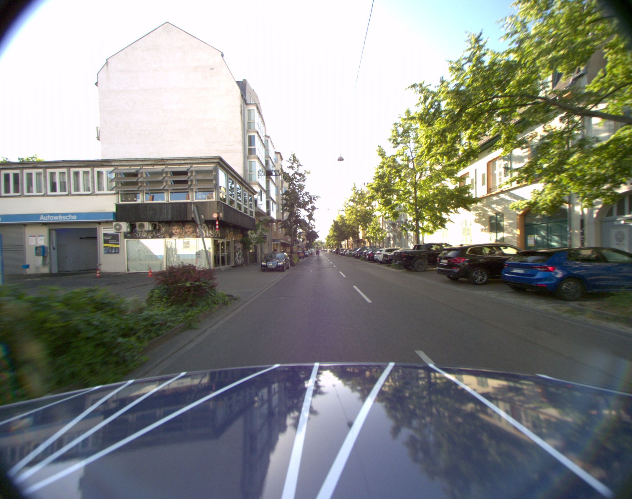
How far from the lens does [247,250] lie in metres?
22.3

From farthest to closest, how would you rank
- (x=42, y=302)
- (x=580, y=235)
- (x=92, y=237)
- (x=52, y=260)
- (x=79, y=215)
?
(x=92, y=237), (x=52, y=260), (x=79, y=215), (x=580, y=235), (x=42, y=302)

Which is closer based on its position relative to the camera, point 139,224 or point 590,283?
point 590,283

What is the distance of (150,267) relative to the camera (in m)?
14.7

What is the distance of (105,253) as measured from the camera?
14327 millimetres

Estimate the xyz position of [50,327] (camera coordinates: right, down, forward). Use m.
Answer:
(-2.82, 0.80, 2.34)

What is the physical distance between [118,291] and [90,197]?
9.41 metres

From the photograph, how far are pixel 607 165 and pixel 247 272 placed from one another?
56.6 ft

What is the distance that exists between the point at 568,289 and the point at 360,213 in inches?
1581

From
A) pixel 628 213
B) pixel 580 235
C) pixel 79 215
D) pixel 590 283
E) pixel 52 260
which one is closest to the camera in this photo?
pixel 590 283

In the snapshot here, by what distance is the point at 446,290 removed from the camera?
351 inches

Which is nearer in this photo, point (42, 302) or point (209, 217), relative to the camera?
point (42, 302)

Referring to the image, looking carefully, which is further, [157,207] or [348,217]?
[348,217]

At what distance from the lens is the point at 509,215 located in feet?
47.7

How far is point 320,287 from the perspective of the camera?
31.9 ft

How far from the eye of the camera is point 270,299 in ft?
25.5

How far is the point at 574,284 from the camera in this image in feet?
19.9

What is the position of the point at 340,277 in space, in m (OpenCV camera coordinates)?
(1.40, 1.48, 13.05)

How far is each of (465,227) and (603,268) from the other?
14231 millimetres

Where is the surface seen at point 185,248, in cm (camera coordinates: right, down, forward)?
(-897, -26, 1508)

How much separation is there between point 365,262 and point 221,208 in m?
17.2

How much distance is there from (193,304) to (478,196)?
66.5 feet

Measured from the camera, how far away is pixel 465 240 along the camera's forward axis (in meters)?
18.9
